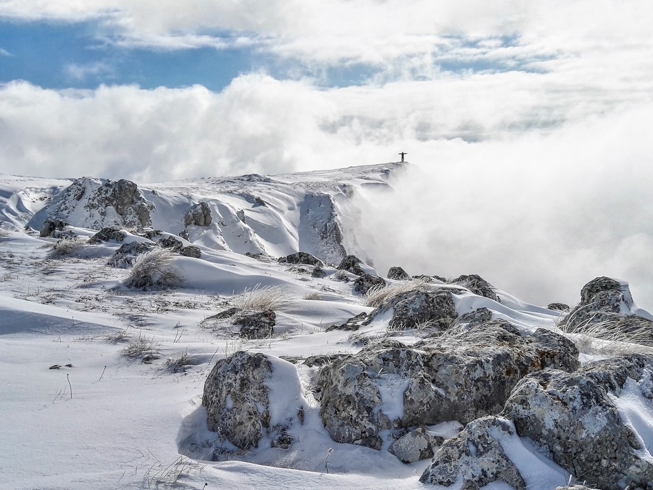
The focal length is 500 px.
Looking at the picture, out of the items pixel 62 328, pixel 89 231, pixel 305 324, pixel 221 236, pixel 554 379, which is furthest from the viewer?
pixel 221 236

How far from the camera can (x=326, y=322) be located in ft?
19.4

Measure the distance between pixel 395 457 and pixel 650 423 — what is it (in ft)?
3.77

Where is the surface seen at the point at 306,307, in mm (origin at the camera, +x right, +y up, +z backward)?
(-250, -788, -6356)

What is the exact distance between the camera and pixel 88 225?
18339 mm

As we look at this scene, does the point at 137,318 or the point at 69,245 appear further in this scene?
the point at 69,245

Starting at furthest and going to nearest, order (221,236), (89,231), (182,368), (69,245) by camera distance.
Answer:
(221,236)
(89,231)
(69,245)
(182,368)

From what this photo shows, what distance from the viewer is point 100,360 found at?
3.81 metres

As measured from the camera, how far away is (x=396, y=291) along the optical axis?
6.68m

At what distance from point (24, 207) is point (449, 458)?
3435cm

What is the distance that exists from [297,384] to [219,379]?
0.46 m

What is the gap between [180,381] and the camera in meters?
3.47

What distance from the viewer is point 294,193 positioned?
42645 mm

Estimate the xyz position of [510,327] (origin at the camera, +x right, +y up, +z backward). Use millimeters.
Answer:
(1263, -566, -3481)

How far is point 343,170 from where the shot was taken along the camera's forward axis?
64489mm

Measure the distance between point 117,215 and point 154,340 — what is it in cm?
1593

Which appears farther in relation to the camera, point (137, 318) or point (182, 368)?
point (137, 318)

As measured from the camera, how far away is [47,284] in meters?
6.75

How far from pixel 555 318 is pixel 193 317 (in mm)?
4185

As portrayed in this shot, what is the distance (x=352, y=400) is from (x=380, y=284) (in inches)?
229

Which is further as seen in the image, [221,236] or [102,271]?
[221,236]

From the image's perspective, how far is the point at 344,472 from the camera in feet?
7.75

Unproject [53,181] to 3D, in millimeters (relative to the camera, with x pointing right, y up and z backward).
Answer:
(-22559, 5203, -41176)
